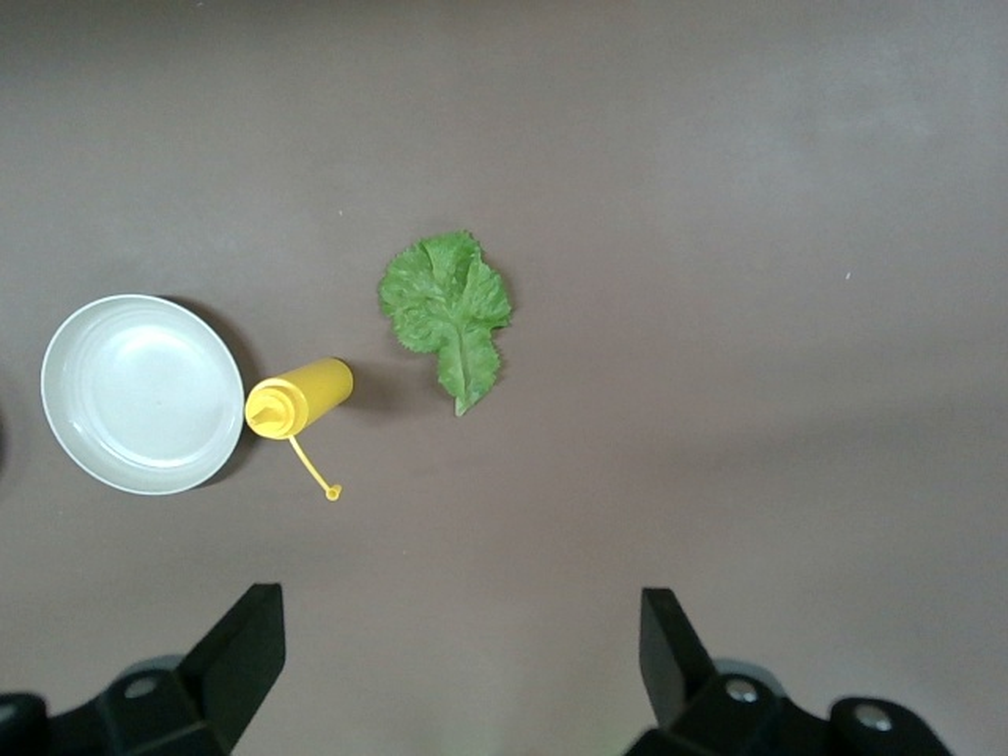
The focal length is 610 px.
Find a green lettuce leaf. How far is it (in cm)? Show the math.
Pixel: (443, 298)
Opposite edges: (409, 247), (496, 377)
Apparent span = sqrt((496 - 409)^2 + (377 - 247)^2) = 156 px
Physical span ≈ 14.8 cm
Distance from the camera = focal length * physical span / apparent span = 610 * 14.8 / 156 = 57.9 cm
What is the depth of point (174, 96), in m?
0.567
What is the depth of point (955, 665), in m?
0.624
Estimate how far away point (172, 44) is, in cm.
55.7
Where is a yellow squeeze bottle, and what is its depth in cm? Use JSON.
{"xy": [285, 402], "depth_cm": 46.5}
